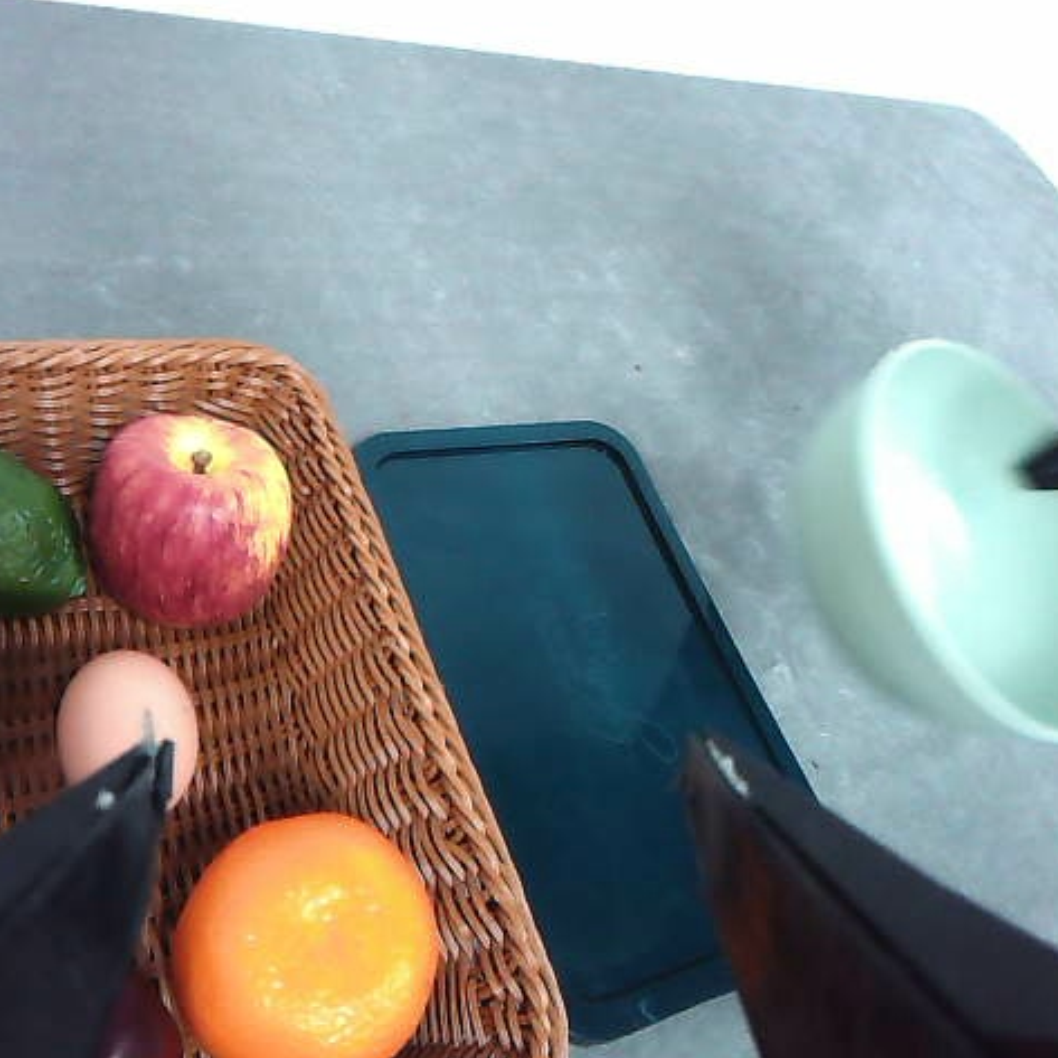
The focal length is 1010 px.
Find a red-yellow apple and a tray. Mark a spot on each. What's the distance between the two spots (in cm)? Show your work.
Red-yellow apple: pixel (193, 488), depth ~ 33.9 cm
Tray: pixel (580, 645), depth ~ 46.1 cm
Offset across the image ~ 16.1 cm
Depth offset = 46.1 - 33.9 = 12.2 cm
Total distance = sqrt(offset across the image**2 + depth offset**2) = sqrt(16.1**2 + 12.2**2) = 20.2 cm
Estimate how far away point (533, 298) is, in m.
0.60
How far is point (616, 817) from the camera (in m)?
0.42
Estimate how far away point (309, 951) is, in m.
0.28
